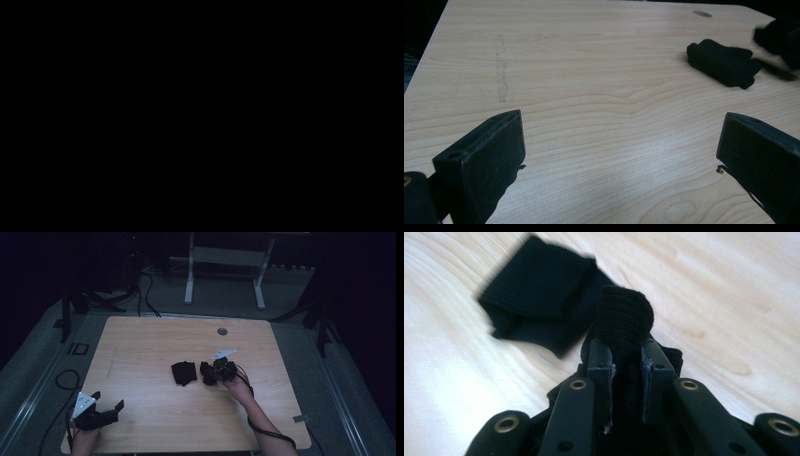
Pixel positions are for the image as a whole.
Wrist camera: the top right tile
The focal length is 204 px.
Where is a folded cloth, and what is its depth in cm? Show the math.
Pixel: (723, 60)
Endpoints: (687, 54), (756, 73)
Size in the image = √((756 - 687)² + (73 - 54)²) = 72 px
Physical size ≈ 9.7 cm
Distance = focal length × physical size / size in the image = 204 × 9.7 / 72 = 27.5 cm
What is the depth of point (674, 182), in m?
0.15
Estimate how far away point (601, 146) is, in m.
0.17
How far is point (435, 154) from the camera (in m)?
0.14
